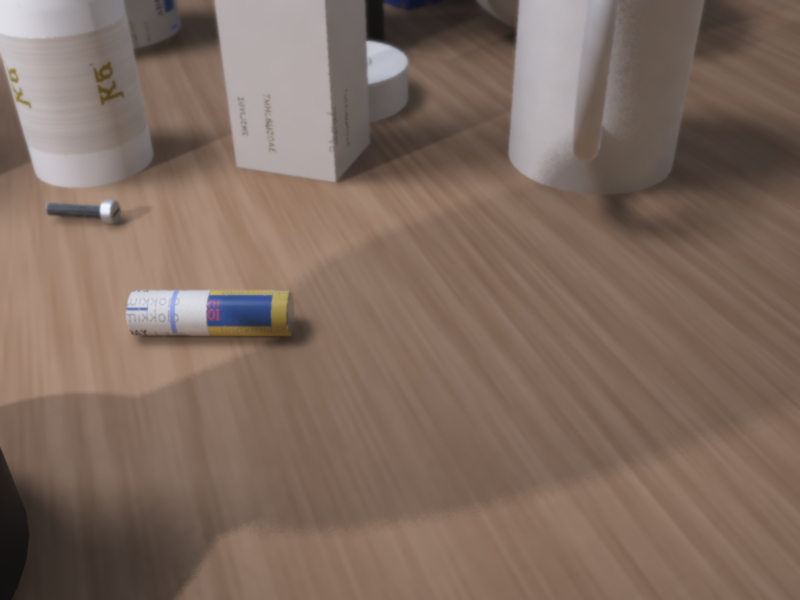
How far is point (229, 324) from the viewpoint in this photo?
26.1 cm

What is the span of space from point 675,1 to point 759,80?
0.166m

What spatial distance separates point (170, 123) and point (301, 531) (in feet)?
0.847

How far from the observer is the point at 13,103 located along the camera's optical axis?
0.427 meters

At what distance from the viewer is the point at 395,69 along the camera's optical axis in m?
0.407

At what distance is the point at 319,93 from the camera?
0.332 meters

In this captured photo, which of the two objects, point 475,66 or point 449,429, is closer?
point 449,429

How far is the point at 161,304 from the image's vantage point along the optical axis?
0.857 feet

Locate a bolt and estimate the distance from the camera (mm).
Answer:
(92, 211), 324 mm

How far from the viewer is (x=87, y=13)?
12.53 inches

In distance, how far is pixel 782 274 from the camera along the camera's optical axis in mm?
295

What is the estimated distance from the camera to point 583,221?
32.6cm

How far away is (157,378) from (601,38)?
17.6 cm

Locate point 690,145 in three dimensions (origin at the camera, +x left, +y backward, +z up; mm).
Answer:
(-130, -380, 69)

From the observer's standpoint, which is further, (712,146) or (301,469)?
(712,146)

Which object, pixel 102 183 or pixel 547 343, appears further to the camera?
pixel 102 183

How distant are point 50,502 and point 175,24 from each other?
1.161ft

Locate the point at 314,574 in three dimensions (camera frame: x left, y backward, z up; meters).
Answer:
(0.020, -0.196, -0.063)
